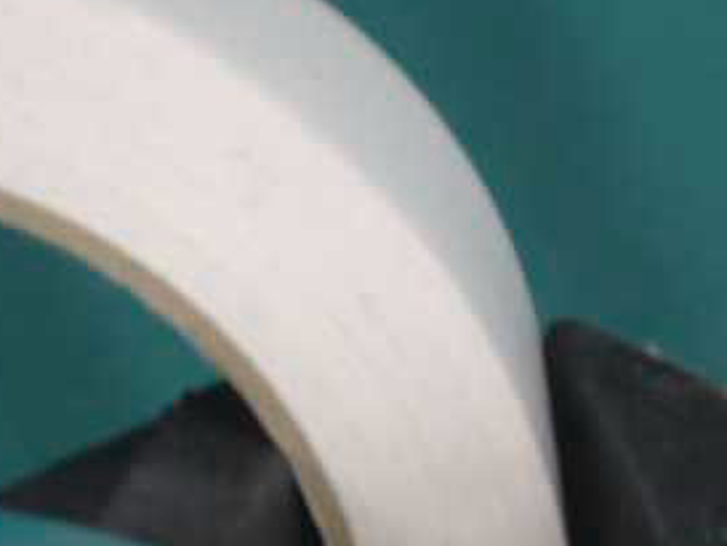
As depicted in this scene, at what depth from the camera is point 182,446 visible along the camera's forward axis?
0.363 ft

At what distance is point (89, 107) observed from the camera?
104 mm

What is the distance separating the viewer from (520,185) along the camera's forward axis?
0.268m

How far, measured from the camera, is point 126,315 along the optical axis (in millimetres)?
278

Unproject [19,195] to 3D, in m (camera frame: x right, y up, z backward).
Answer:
(-0.021, 0.005, -0.106)

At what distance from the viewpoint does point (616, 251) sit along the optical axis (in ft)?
0.887

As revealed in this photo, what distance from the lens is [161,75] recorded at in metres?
0.103

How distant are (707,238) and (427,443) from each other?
0.165 meters

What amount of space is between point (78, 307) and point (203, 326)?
17.3cm

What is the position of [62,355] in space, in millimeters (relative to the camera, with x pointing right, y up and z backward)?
(-50, -14, -281)

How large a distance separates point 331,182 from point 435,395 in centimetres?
1.6

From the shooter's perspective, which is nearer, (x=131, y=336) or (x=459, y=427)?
(x=459, y=427)

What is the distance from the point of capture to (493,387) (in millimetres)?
111

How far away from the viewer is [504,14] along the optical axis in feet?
0.853

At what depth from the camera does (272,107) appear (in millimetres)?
104

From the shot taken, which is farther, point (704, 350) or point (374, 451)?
point (704, 350)

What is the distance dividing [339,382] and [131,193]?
0.060ft

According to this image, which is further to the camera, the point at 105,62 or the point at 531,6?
the point at 531,6

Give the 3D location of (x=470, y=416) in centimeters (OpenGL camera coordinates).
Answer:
(0.7, -1.0, -11.2)

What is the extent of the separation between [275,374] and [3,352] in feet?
0.591
